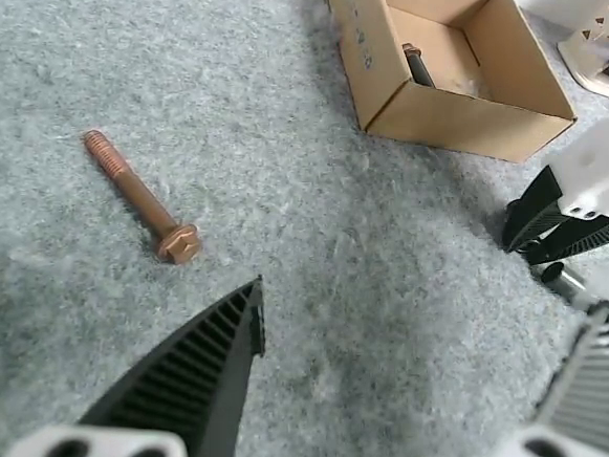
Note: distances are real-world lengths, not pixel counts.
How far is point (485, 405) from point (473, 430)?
0.056 ft

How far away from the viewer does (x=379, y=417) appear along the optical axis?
0.216 metres

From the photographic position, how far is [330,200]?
268mm

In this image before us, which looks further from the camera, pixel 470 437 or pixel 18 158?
pixel 470 437

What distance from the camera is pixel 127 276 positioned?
19.7cm

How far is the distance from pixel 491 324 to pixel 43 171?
244mm

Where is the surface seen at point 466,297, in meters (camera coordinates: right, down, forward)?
(0.094, 0.040, 0.277)

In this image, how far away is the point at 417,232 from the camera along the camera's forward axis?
0.935 feet

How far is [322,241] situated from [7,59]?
6.96 inches

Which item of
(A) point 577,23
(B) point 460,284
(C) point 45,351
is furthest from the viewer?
(A) point 577,23

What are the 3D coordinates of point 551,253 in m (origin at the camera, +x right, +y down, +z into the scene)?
(0.156, 0.015, 0.304)

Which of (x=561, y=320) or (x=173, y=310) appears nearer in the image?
(x=173, y=310)

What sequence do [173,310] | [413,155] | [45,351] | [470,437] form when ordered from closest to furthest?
1. [45,351]
2. [173,310]
3. [470,437]
4. [413,155]

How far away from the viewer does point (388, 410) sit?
0.719 ft

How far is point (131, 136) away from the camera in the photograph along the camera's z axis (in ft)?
0.757

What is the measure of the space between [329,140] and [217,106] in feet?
0.234

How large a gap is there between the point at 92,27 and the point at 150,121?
0.216ft

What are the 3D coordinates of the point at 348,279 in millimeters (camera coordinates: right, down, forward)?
(23, 26, 246)

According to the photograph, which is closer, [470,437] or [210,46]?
[470,437]

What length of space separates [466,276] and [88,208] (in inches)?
8.29

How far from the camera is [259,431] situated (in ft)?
0.623

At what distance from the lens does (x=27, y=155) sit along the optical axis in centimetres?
20.3

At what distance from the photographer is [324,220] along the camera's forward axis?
0.258 m
